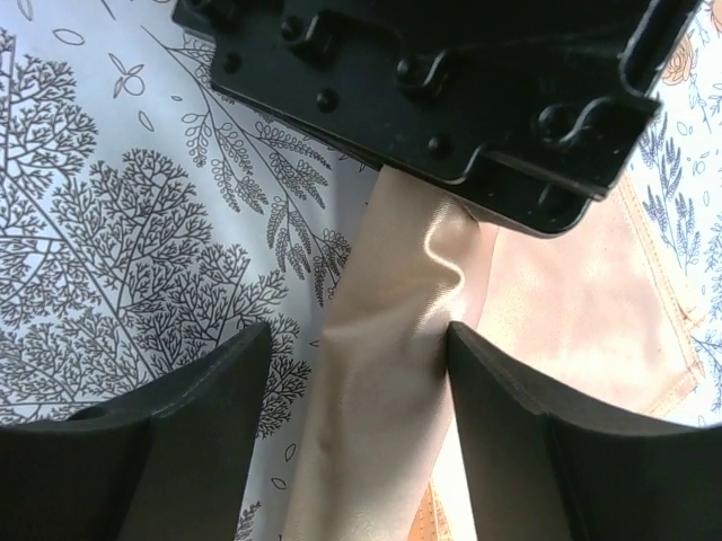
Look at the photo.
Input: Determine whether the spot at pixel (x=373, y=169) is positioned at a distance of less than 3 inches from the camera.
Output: no
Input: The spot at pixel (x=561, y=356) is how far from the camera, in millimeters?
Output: 202 millimeters from the camera.
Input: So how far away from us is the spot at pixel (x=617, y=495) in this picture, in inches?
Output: It's roughly 2.1 inches from the lens.
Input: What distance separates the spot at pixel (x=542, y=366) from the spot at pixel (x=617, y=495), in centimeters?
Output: Roughly 15.4 centimeters.
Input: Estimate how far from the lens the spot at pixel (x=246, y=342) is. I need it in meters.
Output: Roughly 0.119 meters.
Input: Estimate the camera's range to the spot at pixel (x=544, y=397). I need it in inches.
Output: It's 3.3 inches away.
